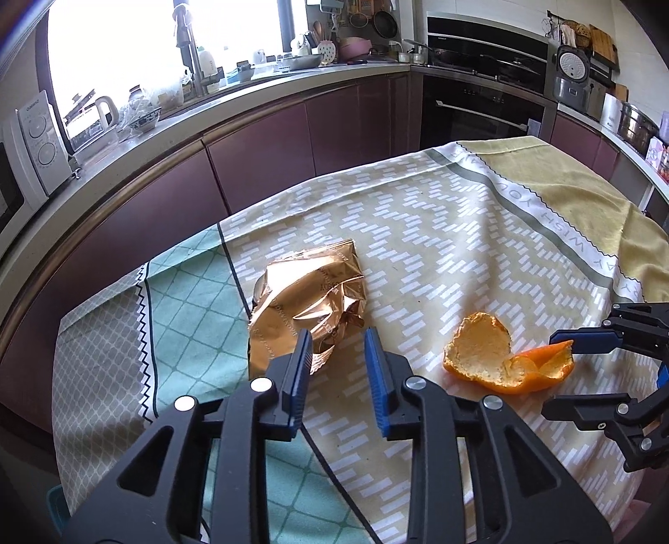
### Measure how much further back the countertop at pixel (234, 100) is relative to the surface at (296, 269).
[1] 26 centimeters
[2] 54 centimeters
1

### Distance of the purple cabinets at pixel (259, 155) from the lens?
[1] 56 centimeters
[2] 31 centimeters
1

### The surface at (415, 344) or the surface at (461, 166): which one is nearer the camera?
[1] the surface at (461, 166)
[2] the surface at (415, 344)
2

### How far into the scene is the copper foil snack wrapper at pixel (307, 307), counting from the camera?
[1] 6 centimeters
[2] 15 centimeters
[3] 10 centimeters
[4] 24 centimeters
2

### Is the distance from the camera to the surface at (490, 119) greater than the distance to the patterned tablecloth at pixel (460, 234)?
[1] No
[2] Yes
2

